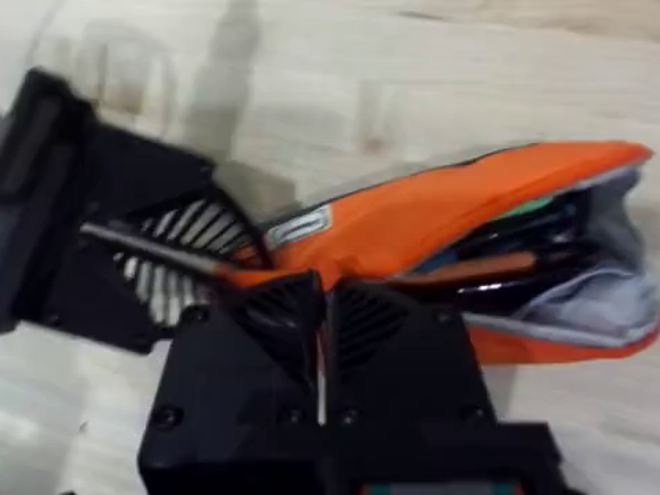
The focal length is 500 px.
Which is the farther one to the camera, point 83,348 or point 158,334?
point 83,348

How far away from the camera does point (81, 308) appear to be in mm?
192

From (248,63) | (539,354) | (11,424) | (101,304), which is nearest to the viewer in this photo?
(101,304)

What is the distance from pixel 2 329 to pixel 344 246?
140mm

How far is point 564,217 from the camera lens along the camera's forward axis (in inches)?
10.70

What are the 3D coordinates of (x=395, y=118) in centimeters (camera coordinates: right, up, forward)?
(4.1, 8.1, 31.7)

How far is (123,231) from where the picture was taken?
0.670ft

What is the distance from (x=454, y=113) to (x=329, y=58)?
87 millimetres

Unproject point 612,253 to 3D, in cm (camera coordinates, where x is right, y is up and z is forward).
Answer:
(14.2, -0.3, 25.7)

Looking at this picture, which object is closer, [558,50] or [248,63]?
[558,50]

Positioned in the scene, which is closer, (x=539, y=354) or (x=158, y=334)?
(x=158, y=334)

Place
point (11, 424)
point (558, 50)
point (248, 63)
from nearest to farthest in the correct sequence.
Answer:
point (558, 50)
point (248, 63)
point (11, 424)

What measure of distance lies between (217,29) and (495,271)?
0.778 feet

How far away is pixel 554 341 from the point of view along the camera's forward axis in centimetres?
22.7

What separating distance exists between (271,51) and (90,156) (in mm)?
172

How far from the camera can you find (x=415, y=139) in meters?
0.315

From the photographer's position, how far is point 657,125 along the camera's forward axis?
0.968 feet

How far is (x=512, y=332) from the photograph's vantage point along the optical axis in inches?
9.14

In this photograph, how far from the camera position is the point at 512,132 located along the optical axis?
30.7 cm

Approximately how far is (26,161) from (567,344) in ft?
0.765

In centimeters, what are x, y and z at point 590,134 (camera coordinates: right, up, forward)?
(15.4, 6.7, 30.0)

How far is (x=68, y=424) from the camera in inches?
13.85

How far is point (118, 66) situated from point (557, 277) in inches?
12.22
